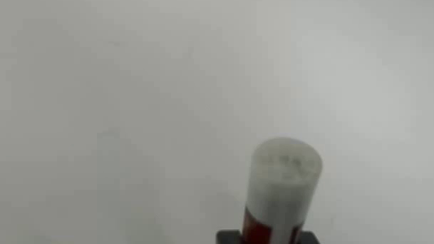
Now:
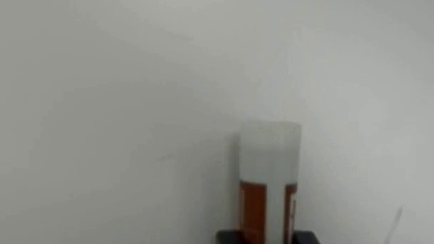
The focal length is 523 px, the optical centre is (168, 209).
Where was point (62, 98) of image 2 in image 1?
[33, 89]
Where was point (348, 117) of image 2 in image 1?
[245, 96]
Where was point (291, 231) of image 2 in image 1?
moved
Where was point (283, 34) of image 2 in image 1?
[194, 36]
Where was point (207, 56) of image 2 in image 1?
[138, 55]
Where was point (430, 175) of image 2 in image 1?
[308, 137]
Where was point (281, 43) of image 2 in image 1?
[192, 43]
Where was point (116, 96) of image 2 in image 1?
[73, 86]
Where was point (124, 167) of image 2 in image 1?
[81, 138]
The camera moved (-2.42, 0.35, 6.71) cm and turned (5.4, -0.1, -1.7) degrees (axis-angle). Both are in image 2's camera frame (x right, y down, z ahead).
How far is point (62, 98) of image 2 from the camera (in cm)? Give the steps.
Match in image 1: (33, 89)
Lens distortion: small
Without the rotation = (33, 89) rotated by (-5.4, 0.1, 1.7) degrees = (39, 136)
Parallax in y = 136 - 98 = 38 px
Pixels from centre = 136 - 209 = -73 px
Depth = (focal length × move down - pixels from centre × move ahead) / parallax = (523 × 0.35 - (-73) × 6.71) / 38 = (183.05 - (-489.83)) / 38 = 672.88 / 38 = 17.7 cm
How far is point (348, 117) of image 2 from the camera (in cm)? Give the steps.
Match in image 1: (245, 96)
Lens distortion: small
Without the rotation = (245, 96) rotated by (-5.4, 0.1, 1.7) degrees = (247, 149)
Parallax in x = 247 - 348 = -101 px
Pixels from centre = 247 - 168 = 79 px
Depth = (focal length × move right - pixels from centre × move ahead) / parallax = (523 × (-2.42) - 79 × 6.71) / (-101) = (-1265.66 - 530.09) / (-101) = -1795.75 / (-101) = 17.8 cm
